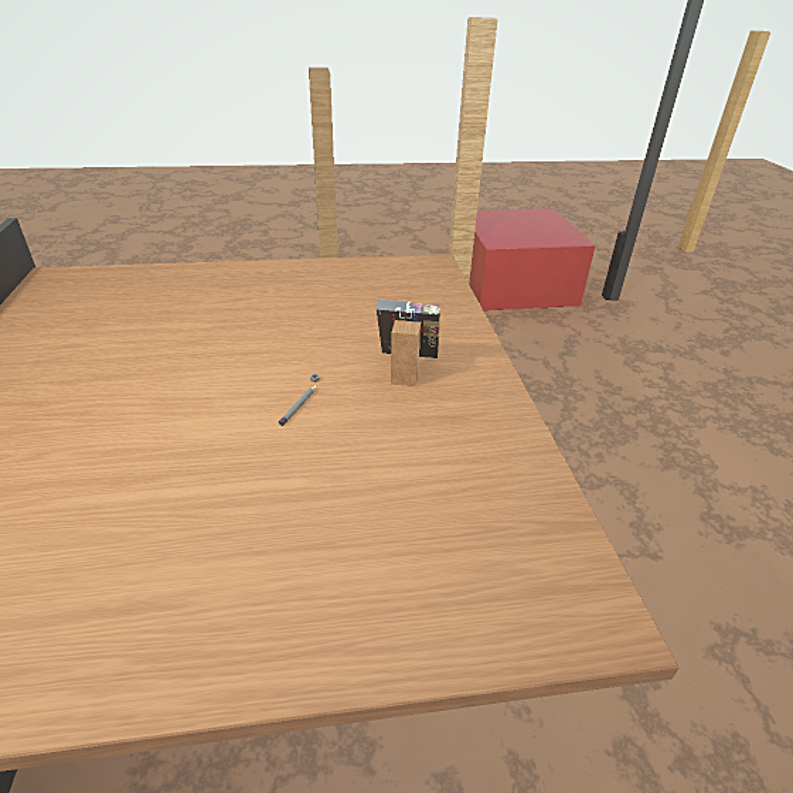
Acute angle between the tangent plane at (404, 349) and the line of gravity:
0 degrees
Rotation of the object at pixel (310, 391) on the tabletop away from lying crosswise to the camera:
68 degrees
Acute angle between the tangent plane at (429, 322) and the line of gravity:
28 degrees
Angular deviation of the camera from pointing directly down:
53 degrees
